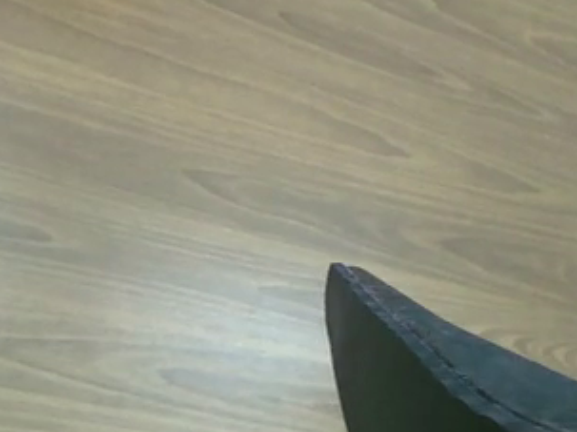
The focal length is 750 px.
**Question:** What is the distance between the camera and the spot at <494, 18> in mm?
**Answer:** ~685 millimeters

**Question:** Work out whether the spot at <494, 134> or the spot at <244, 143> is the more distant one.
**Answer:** The spot at <494, 134>

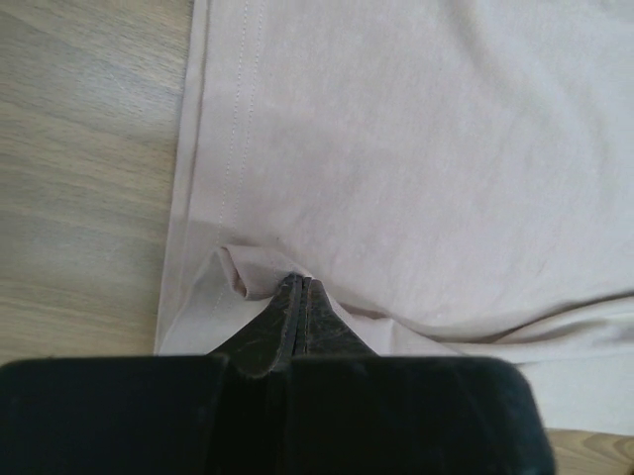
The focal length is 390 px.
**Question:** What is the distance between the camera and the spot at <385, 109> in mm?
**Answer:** ~189 millimeters

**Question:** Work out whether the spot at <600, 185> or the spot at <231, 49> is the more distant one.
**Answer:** The spot at <600, 185>

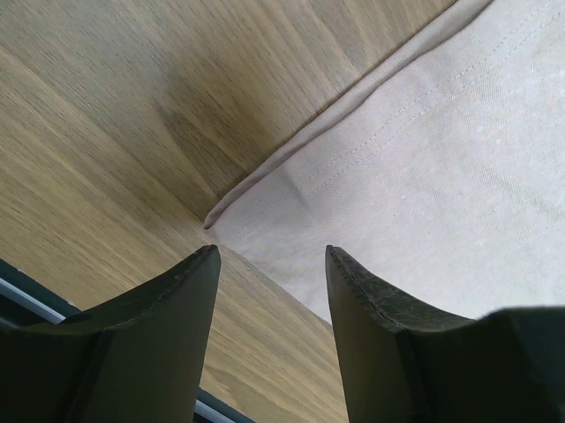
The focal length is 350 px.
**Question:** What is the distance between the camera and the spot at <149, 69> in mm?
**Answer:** ~124 millimeters

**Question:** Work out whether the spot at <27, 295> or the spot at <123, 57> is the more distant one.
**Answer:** The spot at <27, 295>

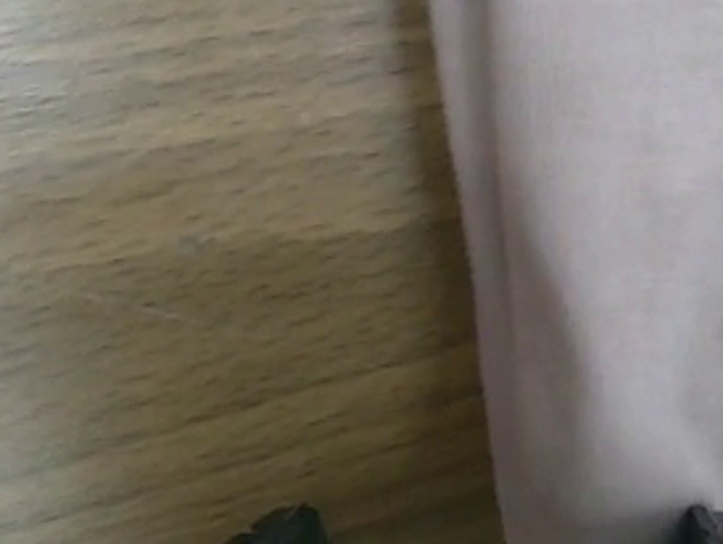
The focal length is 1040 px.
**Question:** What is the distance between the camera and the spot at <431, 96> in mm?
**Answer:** ~138 millimeters

